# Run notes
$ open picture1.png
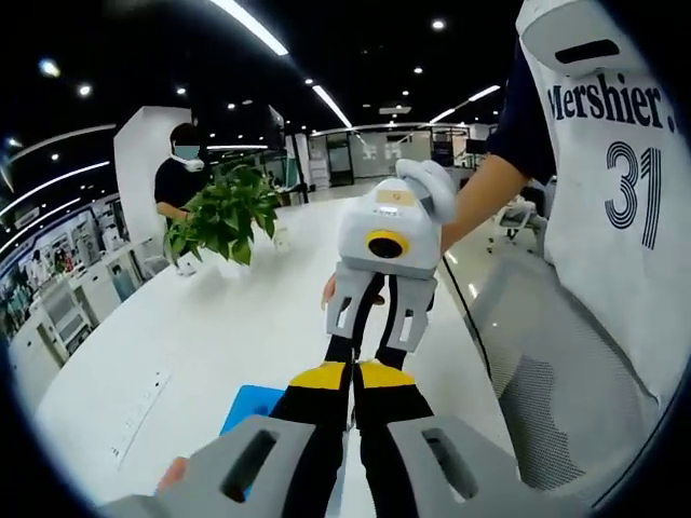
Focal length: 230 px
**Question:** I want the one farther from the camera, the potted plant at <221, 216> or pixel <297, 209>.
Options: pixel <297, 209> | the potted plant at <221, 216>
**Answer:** pixel <297, 209>

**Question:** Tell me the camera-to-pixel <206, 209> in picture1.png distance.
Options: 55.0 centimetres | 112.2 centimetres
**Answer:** 55.0 centimetres

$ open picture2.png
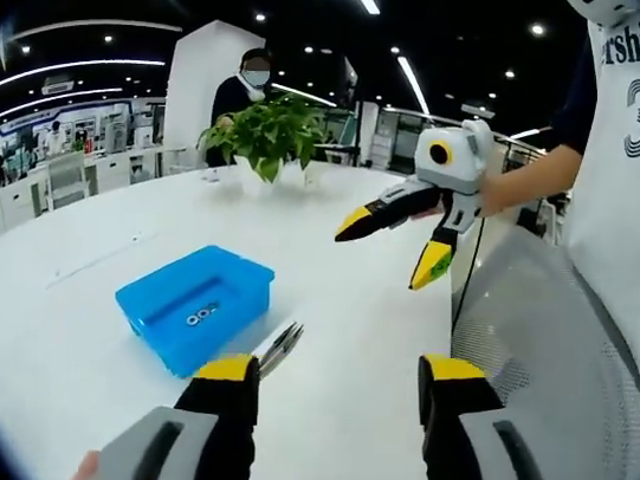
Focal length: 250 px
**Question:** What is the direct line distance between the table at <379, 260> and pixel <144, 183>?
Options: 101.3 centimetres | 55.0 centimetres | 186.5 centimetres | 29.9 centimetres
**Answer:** 101.3 centimetres

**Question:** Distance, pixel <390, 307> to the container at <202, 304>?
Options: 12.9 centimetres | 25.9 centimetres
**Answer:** 25.9 centimetres

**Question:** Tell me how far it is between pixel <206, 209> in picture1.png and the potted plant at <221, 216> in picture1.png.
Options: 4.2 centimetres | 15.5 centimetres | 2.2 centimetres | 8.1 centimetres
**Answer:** 8.1 centimetres

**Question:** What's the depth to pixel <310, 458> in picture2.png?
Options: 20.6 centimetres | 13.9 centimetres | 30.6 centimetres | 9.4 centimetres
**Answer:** 13.9 centimetres

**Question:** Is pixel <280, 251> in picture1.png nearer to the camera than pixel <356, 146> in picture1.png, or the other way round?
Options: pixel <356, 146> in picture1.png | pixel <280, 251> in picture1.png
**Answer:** pixel <280, 251> in picture1.png

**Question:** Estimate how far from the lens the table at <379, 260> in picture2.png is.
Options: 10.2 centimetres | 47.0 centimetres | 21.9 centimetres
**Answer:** 47.0 centimetres

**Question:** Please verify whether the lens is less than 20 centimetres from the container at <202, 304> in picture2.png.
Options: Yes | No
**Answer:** No

